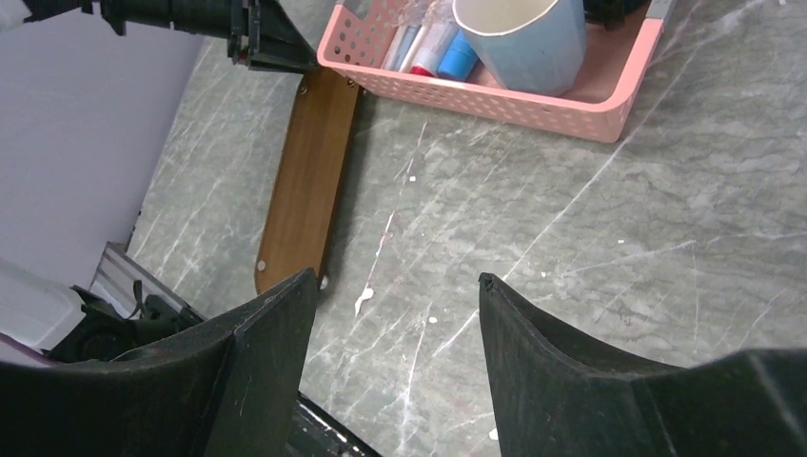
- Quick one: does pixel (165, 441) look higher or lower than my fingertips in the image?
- Pixel (165, 441) is lower in the image.
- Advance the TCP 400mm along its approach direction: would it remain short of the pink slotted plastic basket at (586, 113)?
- no
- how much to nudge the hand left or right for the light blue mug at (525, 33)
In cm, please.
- My estimate is 8.0cm to the right.
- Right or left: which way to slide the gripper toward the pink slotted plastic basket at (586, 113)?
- That's right.
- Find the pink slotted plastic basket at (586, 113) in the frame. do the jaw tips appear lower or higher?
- In the frame, the jaw tips appear lower than the pink slotted plastic basket at (586, 113).
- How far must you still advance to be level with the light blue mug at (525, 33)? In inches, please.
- About 7.4in.
